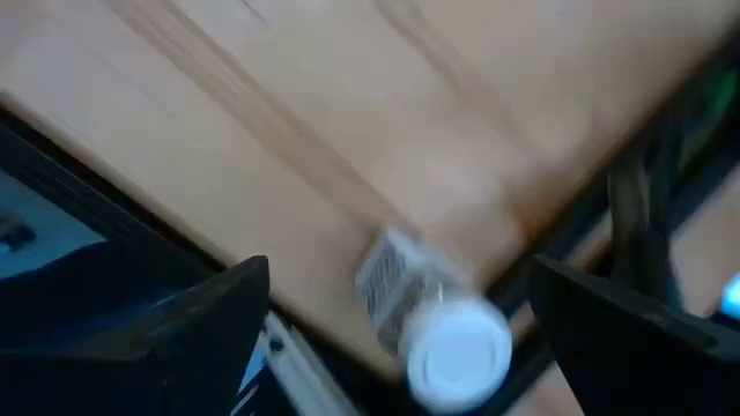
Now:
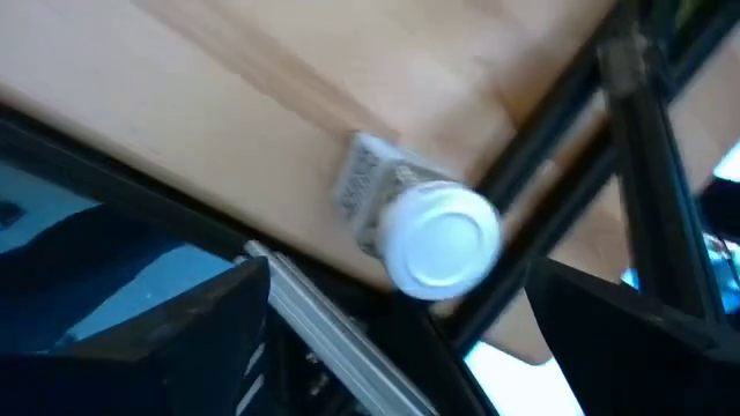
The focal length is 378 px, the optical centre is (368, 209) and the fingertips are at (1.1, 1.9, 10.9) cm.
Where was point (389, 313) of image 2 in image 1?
[389, 408]
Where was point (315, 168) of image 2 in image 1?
[339, 253]
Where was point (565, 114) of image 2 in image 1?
[575, 235]
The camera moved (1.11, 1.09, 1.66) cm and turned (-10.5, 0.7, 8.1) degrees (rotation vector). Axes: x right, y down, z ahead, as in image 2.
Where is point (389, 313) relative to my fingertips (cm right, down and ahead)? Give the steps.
Match in image 1: (389, 408)
Lens distortion: small, but the point shifts too little to triangulate reliably
Estimated depth ≈ 25.3 cm
Right of the camera = (x - centre x) × depth / focal length = (389 - 368) × 25.3 / 378 = 1.4 cm
Down from the camera = (y - centre y) × depth / focal length = (313 - 209) × 25.3 / 378 = 7.0 cm
Offset = (right, down, depth) - fingertips = (1.4, 7.0, 25.3) - (1.1, 1.9, 10.9) = (0.3, 5.1, 14.4) cm
Would the fingertips close on that exact spot? no
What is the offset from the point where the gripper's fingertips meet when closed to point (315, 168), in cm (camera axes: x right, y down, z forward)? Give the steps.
Match in image 1: (339, 253)
Lens distortion: small
Without the rotation = (339, 253) rotated by (10.5, -0.7, -8.1) degrees = (336, 188)
Disparity in x = 336 - 315 = 21 px
Pixels from centre = 336 - 368 = -32 px
Depth = (focal length × move right - pixels from centre × move ahead) / disparity = (378 × 1.11 - (-32) × 1.66) / 21 = (419.58 - (-53.12)) / 21 = 472.7 / 21 = 22.5 cm
Right of the camera = (x - centre x) × depth / focal length = (315 - 368) × 22.5 / 378 = -3.2 cm
Down from the camera = (y - centre y) × depth / focal length = (168 - 209) × 22.5 / 378 = -2.4 cm
Offset = (right, down, depth) - fingertips = (-3.2, -2.4, 22.5) - (1.1, 1.9, 10.9) = (-4.3, -4.3, 11.6) cm
Would the fingertips close on that exact spot? no
